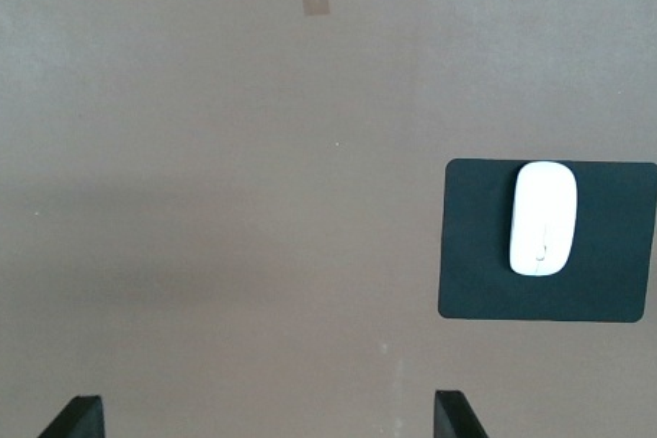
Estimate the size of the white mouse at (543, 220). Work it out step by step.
True size ≈ 11.2 cm
Opposite edges: (538, 276), (549, 161)
Apparent size = √((549 - 538)² + (276 - 161)²) = 116 px
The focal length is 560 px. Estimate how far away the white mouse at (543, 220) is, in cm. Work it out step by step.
Depth = focal length × true size / apparent size = 560 × 11.2 / 116 = 54.1 cm
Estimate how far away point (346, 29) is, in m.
0.52
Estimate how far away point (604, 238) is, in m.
0.55
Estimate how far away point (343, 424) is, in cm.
58.8
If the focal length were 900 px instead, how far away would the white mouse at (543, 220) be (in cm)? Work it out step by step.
Depth = focal length × true size / apparent size = 900 × 11.2 / 116 = 86.9 cm
